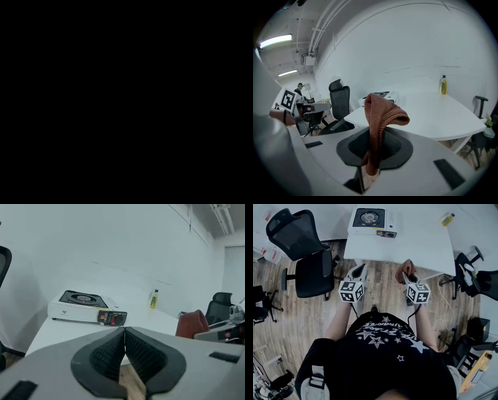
- The stove at pixel 86,308 and pixel 50,266: which of them is farther from the lens?
- Of the two, the stove at pixel 86,308 and pixel 50,266, the farther is pixel 50,266.
- Depth of pixel 133,310 from the viewer?
- From the lens, pixel 133,310 is about 759 mm away.
- What's the camera depth reading for pixel 152,329?
- From where the picture was taken, pixel 152,329 is about 512 mm away.
- What's the distance to pixel 87,232 from the camera position?
- Judging by eye, pixel 87,232 is 603 mm from the camera.
- closest to cam between pixel 183,302 and pixel 38,313?
- Of pixel 183,302 and pixel 38,313, the one in front from the camera's view is pixel 38,313.
